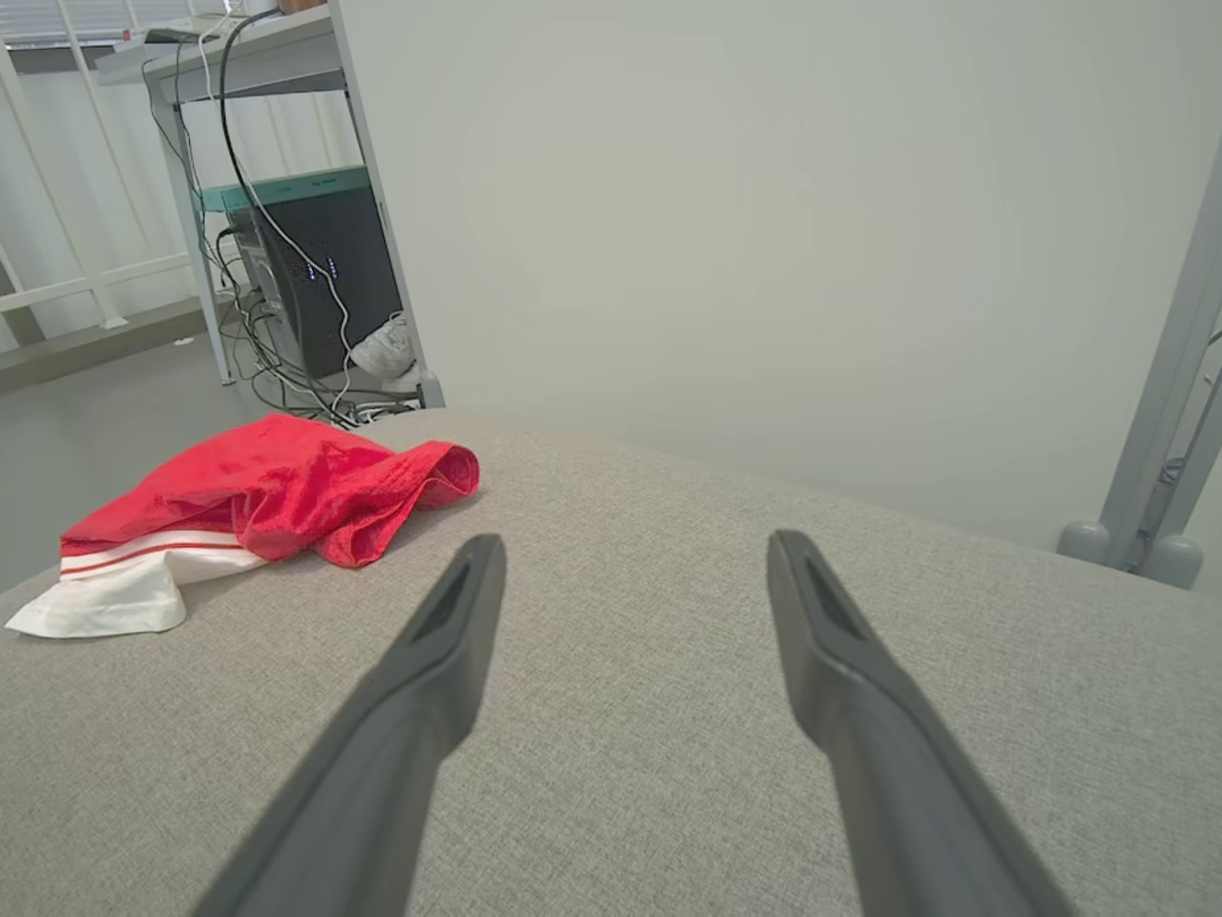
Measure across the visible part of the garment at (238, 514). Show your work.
Physical size ≈ 26.8 cm
Edge pixels: (60, 573), (456, 444)
Apparent size = √((456 - 60)² + (573 - 444)²) = 416 px
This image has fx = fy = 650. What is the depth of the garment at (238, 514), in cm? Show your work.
Distance from the camera = focal length · physical size / apparent size = 650 · 26.8 / 416 = 41.9 cm
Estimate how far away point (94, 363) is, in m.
2.266
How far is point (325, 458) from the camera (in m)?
0.437
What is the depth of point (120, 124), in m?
2.201
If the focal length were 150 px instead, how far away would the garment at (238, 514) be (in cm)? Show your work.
Distance from the camera = focal length · physical size / apparent size = 150 · 26.8 / 416 = 9.7 cm
